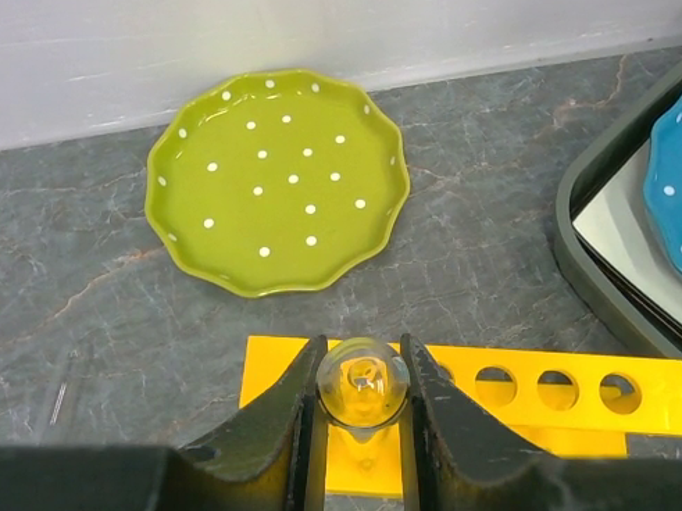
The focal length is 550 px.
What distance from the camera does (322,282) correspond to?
376mm

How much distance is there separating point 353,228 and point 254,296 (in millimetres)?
88

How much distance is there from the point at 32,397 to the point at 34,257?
0.107 meters

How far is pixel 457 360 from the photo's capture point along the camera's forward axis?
27.7cm

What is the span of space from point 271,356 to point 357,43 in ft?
0.909

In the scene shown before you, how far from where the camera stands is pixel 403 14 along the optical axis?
425 millimetres

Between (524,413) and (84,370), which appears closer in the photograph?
(524,413)

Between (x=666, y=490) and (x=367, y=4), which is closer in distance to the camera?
(x=666, y=490)

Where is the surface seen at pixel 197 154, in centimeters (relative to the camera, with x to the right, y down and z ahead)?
(-11.1, -7.8, 43.6)

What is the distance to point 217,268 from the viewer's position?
39.5cm

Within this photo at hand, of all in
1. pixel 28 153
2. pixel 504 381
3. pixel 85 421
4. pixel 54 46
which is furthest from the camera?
pixel 28 153

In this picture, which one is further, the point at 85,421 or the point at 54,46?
the point at 54,46

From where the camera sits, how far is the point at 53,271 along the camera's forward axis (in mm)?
412

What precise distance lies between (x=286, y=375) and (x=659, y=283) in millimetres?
326

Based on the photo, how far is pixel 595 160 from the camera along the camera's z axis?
0.358m

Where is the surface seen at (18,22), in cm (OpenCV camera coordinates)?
(-21.1, -15.2, 37.6)

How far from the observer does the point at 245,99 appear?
454 mm

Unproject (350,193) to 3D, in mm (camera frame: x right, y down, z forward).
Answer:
(8, -46, 416)

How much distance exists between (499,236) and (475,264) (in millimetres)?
30

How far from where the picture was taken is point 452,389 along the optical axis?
103 millimetres

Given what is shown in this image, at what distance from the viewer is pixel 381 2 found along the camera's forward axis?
41.2cm

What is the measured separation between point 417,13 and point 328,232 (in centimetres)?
18.5

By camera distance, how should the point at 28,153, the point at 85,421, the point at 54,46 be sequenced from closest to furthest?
the point at 85,421, the point at 54,46, the point at 28,153
